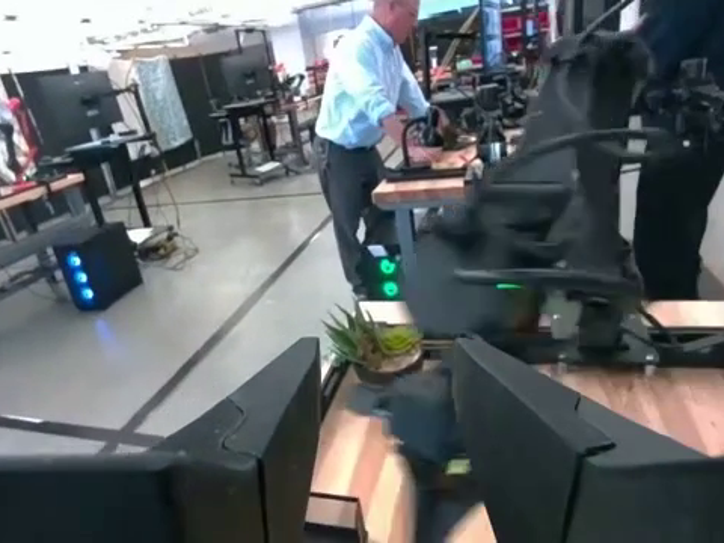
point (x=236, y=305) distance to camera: 3.0 meters.
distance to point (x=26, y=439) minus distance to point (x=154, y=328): -0.8 meters.
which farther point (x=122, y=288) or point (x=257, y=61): Point (x=257, y=61).
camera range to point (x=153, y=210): 5.2 meters.
